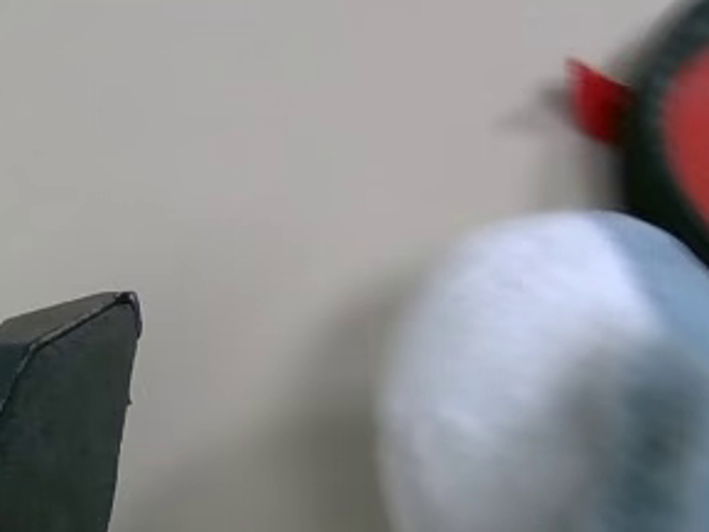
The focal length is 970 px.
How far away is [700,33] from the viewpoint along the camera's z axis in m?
0.263

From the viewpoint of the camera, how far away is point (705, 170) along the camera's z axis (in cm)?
22.8

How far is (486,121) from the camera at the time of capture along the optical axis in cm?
24.9

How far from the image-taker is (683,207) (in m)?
0.218

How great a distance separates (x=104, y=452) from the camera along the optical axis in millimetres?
92

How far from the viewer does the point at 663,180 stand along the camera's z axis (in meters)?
0.225

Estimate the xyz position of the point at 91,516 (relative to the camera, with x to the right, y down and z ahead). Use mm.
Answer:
(-23, 22, 87)

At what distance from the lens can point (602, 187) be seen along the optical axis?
234mm

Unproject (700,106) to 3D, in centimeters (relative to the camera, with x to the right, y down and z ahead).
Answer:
(8.8, -4.1, 24.4)

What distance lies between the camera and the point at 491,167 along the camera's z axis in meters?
0.238

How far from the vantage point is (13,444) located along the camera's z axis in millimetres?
72
